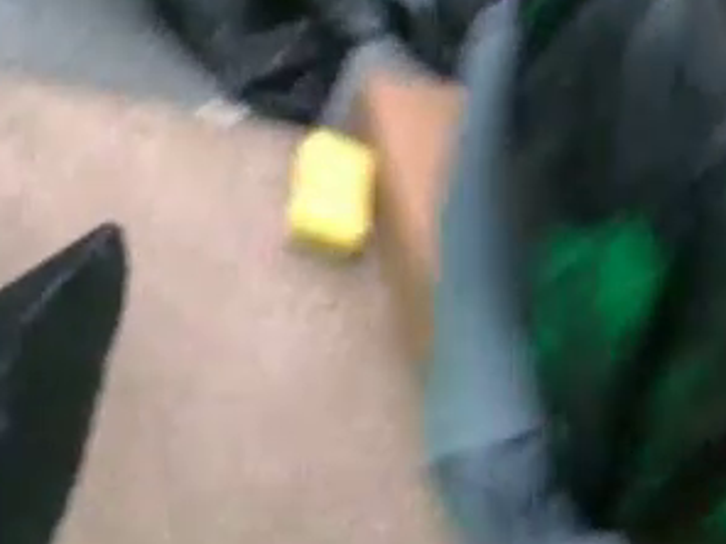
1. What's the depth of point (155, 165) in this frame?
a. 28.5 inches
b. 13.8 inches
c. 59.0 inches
a
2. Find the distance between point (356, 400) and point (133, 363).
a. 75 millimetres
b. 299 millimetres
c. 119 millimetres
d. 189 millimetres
d
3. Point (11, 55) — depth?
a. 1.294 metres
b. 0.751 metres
b
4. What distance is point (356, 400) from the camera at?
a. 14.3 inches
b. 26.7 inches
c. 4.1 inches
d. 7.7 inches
b
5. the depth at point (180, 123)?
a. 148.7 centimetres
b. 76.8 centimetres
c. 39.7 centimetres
b
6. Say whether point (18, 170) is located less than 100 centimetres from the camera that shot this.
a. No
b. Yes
b
